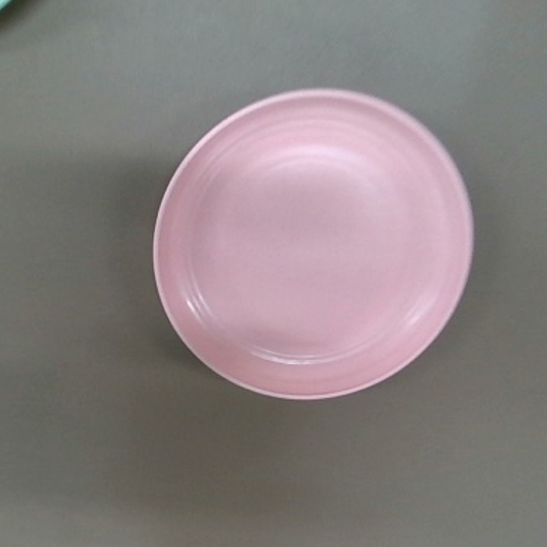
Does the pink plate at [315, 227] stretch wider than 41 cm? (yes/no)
no

